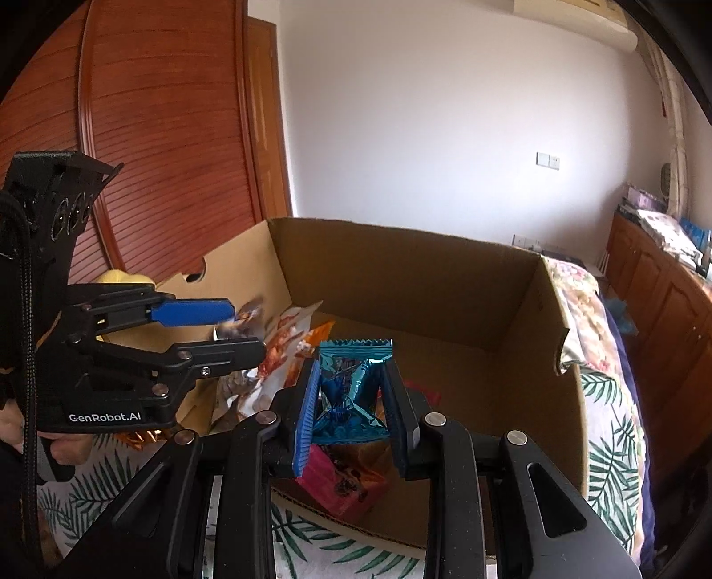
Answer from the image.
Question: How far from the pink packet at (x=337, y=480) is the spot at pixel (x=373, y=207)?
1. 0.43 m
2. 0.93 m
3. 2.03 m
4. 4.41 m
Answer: 3

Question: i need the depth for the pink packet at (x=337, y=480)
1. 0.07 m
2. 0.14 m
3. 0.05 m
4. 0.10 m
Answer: 2

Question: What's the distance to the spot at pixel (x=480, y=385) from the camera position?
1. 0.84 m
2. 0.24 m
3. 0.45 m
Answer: 2

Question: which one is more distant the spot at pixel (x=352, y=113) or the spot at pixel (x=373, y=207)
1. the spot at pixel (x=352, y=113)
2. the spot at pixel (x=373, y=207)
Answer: 2

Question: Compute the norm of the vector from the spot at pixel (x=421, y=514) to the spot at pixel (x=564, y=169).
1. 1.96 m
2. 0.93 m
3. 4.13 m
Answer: 1

